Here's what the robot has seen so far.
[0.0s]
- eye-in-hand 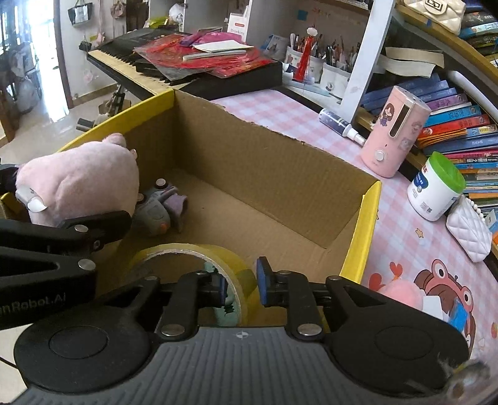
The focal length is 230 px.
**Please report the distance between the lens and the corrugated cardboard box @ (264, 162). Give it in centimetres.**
23.7cm

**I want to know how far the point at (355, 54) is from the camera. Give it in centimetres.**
54.8cm

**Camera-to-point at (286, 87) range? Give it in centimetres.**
60.8cm

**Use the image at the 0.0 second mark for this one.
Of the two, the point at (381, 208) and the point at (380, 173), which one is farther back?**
the point at (380, 173)

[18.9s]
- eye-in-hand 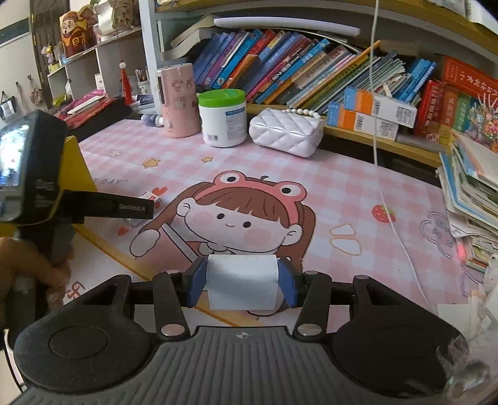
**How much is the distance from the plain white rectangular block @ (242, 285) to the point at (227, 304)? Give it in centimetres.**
2.0cm

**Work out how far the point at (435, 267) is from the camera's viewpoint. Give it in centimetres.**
21.0cm

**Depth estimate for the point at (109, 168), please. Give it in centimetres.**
43.6cm

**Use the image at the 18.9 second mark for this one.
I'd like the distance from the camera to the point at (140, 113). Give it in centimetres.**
74.5cm

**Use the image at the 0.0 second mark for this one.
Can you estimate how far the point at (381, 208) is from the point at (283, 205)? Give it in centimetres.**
20.3cm

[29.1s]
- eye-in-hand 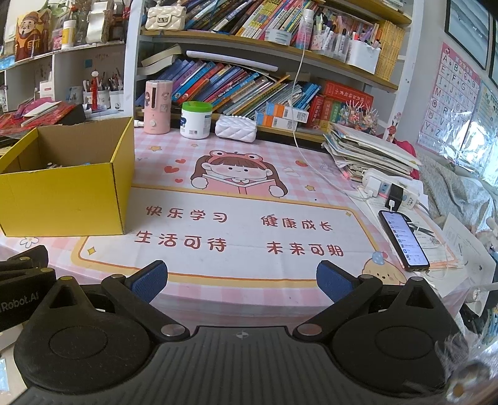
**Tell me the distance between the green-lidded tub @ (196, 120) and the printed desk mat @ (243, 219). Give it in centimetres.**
38.4cm

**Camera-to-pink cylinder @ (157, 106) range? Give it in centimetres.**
62.2cm

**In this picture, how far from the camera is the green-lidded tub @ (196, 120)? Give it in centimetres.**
64.3cm

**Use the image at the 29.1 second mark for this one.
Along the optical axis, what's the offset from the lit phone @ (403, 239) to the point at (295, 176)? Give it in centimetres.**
18.6cm

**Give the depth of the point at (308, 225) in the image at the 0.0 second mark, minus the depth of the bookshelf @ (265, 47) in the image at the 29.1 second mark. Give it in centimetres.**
-41.0cm

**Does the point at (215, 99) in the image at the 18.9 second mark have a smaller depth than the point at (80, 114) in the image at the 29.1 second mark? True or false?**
true

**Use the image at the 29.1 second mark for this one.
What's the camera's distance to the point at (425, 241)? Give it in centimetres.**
41.4cm

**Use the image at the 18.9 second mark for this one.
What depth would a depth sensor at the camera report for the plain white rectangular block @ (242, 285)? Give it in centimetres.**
13.7cm

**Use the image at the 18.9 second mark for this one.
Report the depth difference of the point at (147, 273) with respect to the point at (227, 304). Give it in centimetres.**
9.9cm

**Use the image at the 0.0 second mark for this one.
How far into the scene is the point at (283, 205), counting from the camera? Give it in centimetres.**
26.2cm

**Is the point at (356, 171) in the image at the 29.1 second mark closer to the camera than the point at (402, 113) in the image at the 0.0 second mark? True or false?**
false

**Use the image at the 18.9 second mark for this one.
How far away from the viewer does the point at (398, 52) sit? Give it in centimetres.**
32.2cm

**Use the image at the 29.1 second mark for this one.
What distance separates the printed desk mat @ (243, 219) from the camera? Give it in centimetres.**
40.9cm

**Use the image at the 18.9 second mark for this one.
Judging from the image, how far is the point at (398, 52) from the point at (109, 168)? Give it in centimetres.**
66.9cm

